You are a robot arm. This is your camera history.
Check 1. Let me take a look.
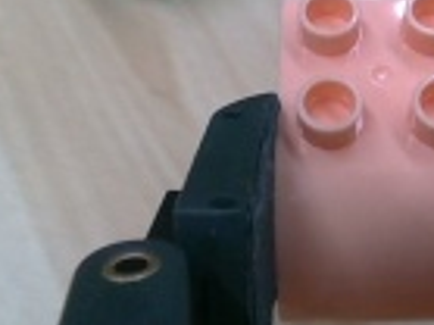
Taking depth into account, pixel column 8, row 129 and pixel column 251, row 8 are 66mm apart.
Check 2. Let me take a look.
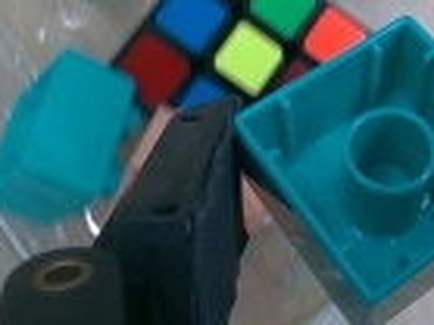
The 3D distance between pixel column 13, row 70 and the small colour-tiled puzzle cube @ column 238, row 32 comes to 84mm.
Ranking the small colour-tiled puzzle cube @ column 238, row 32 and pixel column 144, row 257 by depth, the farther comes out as the small colour-tiled puzzle cube @ column 238, row 32.
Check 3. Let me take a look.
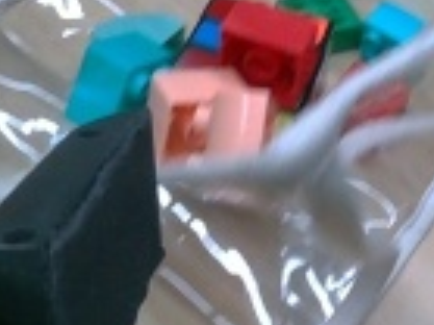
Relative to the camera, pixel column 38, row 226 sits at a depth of 72mm.
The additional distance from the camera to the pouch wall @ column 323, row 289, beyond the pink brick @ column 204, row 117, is 47mm.
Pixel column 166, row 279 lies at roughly 280mm from the camera.
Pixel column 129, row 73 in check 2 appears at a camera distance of 177mm.
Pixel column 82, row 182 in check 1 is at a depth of 158mm.
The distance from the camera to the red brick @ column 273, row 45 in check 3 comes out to 237mm.
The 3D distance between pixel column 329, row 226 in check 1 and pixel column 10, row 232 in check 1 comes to 93mm.
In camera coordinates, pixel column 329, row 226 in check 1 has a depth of 81mm.
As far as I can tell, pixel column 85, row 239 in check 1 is 152mm from the camera.
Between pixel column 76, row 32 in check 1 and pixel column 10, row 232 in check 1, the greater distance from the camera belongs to pixel column 76, row 32 in check 1.
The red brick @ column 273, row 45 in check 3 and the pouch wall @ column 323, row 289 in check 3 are 103mm apart.
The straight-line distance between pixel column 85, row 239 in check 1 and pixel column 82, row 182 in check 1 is 14mm.
